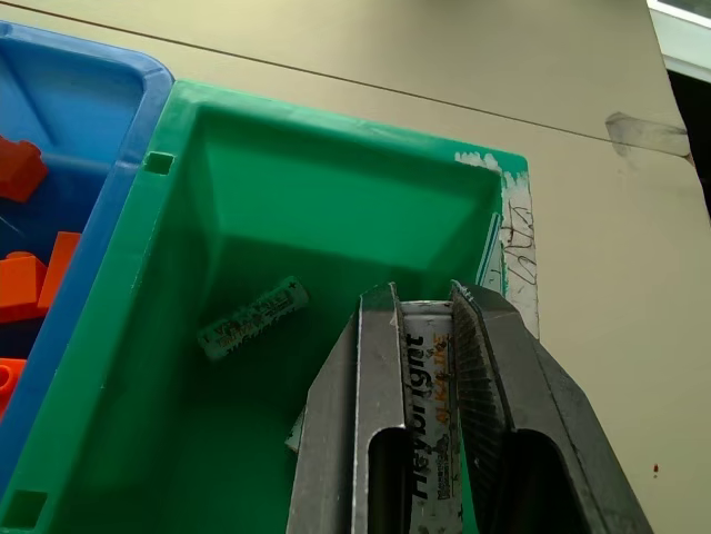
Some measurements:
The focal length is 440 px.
the surface at (641,140) ↔ the surface at (198,394) distance: 13 inches
distance from the surface at (570,413) to the surface at (46,436): 4 inches
camera range to the surface at (46,436): 4 inches
